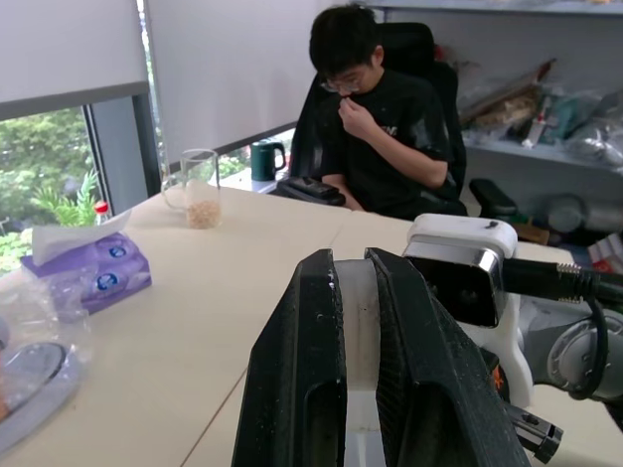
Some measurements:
which farther the spot at pixel 607,167 or the spot at pixel 369,252: the spot at pixel 607,167
estimated depth of the spot at pixel 425,263: 17.8 cm
the spot at pixel 366,310/the spot at pixel 118,77 farther from lens: the spot at pixel 118,77
the spot at pixel 208,417 depth: 34.4 cm
the spot at pixel 344,177 depth (from camera): 117.8 cm
